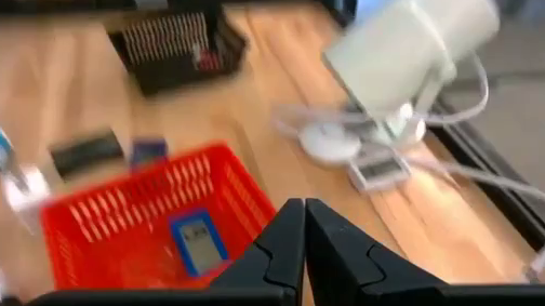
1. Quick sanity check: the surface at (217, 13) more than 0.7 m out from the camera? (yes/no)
no
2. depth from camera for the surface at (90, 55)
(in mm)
approximately 497 mm
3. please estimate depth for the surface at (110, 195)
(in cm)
approximately 28.5 cm
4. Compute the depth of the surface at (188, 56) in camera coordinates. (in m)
approximately 0.474 m
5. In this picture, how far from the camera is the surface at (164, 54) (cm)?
approximately 49.1 cm
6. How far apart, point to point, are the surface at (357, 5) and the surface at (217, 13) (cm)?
approximately 29.1 cm
